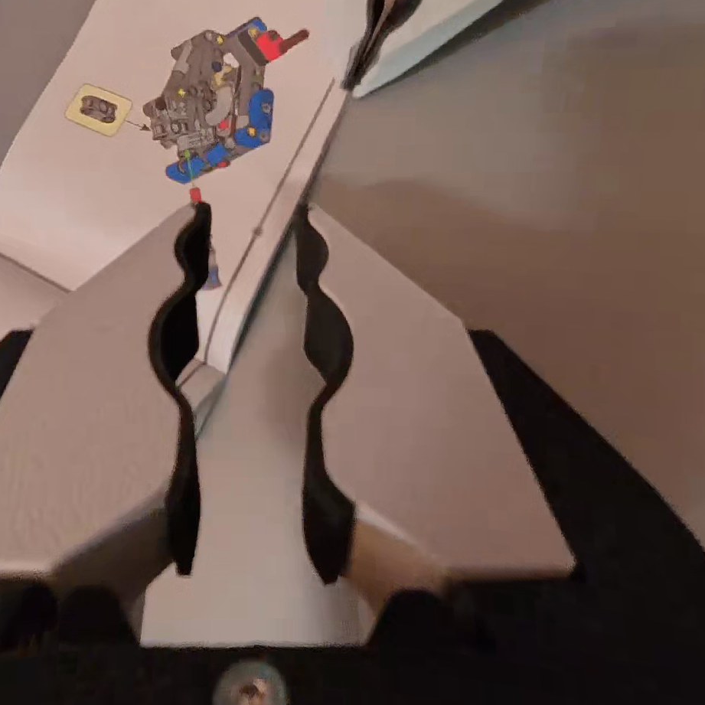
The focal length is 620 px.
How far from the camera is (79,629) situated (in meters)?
0.058

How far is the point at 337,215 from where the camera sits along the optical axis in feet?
0.634

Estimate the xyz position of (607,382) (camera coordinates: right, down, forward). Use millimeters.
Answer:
(67, 6, 185)

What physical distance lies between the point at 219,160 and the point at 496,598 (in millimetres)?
161

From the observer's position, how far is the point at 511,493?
0.078m

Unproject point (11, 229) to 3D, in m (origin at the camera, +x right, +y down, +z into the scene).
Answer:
(-0.121, -0.044, 0.197)

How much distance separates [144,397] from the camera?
8.2 centimetres

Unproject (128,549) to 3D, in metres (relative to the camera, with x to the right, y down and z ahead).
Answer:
(-0.025, 0.021, 0.067)

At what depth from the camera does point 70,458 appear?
73 millimetres

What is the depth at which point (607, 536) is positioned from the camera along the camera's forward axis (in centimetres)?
7.5

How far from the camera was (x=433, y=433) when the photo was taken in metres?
0.084

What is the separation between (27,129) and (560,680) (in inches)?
8.71

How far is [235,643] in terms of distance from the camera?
19.6 cm

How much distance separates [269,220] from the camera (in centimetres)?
18.7
